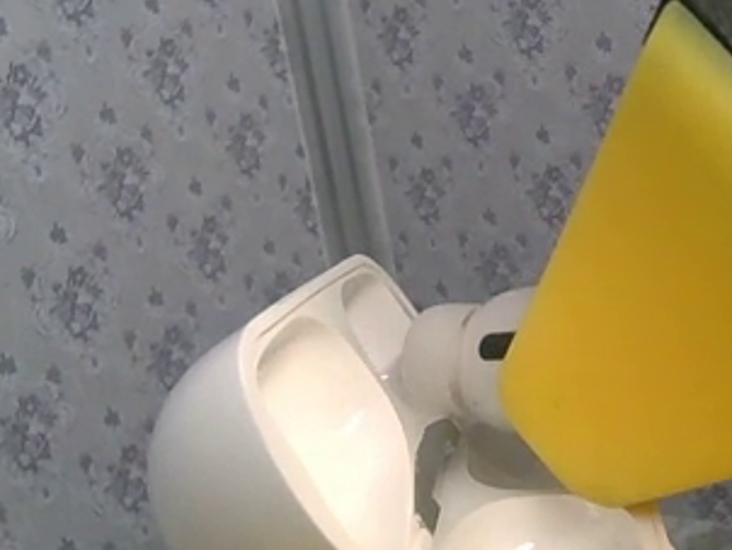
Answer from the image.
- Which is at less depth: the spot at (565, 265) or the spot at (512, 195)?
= spot at (565, 265)
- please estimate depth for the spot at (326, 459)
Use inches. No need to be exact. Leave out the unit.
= 3
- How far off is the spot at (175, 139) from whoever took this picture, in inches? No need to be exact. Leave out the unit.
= 28
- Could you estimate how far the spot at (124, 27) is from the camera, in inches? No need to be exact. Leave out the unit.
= 26
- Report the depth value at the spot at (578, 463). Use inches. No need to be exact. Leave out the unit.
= 3
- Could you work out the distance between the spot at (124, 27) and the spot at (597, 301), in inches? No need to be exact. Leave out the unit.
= 26
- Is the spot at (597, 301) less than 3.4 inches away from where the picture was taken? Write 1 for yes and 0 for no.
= 1
